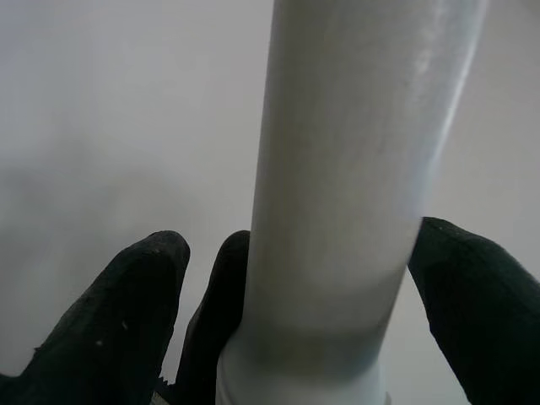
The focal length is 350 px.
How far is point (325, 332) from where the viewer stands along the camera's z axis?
0.071 m

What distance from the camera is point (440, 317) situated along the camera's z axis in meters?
0.073

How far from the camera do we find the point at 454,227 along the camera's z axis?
0.081 metres

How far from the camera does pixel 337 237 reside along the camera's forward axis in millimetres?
64

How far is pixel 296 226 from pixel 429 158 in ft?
0.092

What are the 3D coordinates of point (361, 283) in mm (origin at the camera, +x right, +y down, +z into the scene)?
(18, 17, 69)

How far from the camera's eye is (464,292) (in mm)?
69

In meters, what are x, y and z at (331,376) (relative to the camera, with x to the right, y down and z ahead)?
(0.013, 0.039, 0.076)

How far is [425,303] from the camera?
0.078 meters

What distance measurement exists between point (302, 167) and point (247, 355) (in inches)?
1.77

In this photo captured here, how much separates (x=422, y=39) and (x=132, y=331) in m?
0.071

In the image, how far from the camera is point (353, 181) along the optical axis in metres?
0.060

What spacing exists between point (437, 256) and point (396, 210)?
20 mm

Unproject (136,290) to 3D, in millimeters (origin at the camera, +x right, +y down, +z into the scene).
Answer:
(-27, 18, 69)

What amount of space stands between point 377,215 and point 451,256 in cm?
2.3

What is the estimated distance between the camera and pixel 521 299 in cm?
6.2

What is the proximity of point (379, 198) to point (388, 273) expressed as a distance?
0.019 meters

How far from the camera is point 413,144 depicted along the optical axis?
60mm
